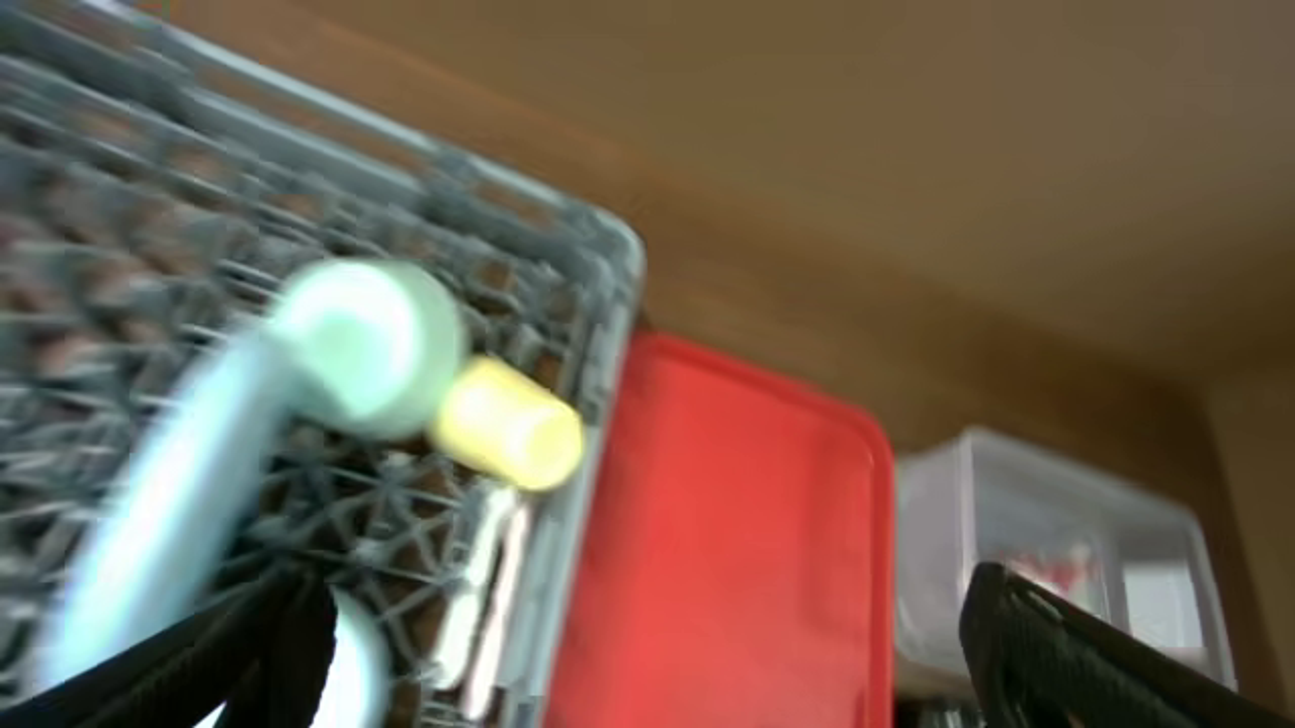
Does the width of the cup at pixel (510, 421) exceed 1 inch?
Yep
Need to know how long the cup at pixel (510, 421) is before moving on. Round it.
4 inches end to end.
Camera-wise, the plate at pixel (173, 486) or the mint-green bowl at pixel (365, 344), which is closer?
Looks like the plate.
